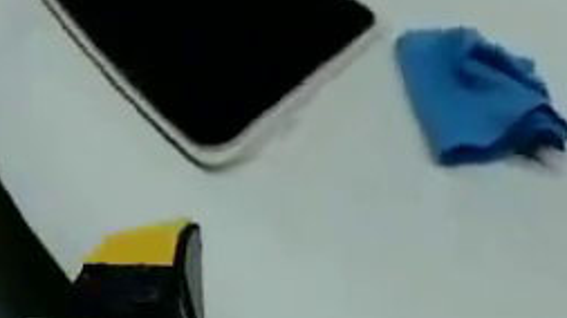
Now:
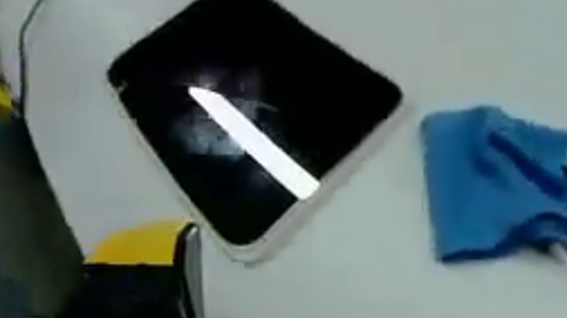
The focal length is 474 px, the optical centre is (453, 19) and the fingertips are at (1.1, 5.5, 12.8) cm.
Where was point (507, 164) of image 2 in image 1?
[491, 73]
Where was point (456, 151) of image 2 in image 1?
[436, 63]
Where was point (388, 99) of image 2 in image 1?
[360, 21]
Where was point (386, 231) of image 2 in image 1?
[367, 137]
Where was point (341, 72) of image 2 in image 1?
out of view
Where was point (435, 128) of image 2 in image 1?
[411, 46]
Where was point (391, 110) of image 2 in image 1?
[362, 31]
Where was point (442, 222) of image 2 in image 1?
[432, 121]
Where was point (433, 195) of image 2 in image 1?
[417, 101]
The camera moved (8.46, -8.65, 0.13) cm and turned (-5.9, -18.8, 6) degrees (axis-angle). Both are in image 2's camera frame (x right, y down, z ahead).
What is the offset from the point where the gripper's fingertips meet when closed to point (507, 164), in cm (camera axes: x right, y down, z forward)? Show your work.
In image 1: (491, 73)
Lens distortion: small
Without the rotation = (491, 73) rotated by (5.9, 18.8, -6) degrees = (660, 13)
Disparity in x = 660 - 507 = 153 px
Pixels from centre = 660 - 453 = 207 px
Depth = (focal length * move right - pixels from centre * move ahead) / disparity = (474 * 8.46 - 207 * 0.13) / 153 = (4010.04 - 26.91) / 153 = 3983.13 / 153 = 26.0 cm
Right of the camera ≈ 3.1 cm
Down from the camera ≈ 8.3 cm
Offset = (right, down, depth) - fingertips = (3.1, 8.3, 26.0) - (1.1, 5.5, 12.8) = (2.0, 2.8, 13.2) cm
Is that point where the fingertips would close? no
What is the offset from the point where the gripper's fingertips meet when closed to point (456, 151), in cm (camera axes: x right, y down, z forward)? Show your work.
In image 1: (436, 63)
Lens distortion: small
Without the rotation = (436, 63) rotated by (5.9, 18.8, -6) degrees = (598, 8)
Disparity in y = 8 - 151 = -143 px
Pixels from centre = 8 - 19 = -11 px
Depth = (focal length * move down - pixels from centre * move ahead) / disparity = (474 * (-8.65) - (-11) * 0.13) / (-143) = (-4100.1 - (-1.43)) / (-143) = -4098.67 / (-143) = 28.7 cm
Right of the camera ≈ 0.2 cm
Down from the camera ≈ 8.2 cm
Offset = (right, down, depth) - fingertips = (0.2, 8.2, 28.7) - (1.1, 5.5, 12.8) = (-0.9, 2.7, 15.9) cm
Is that point where the fingertips would close? no
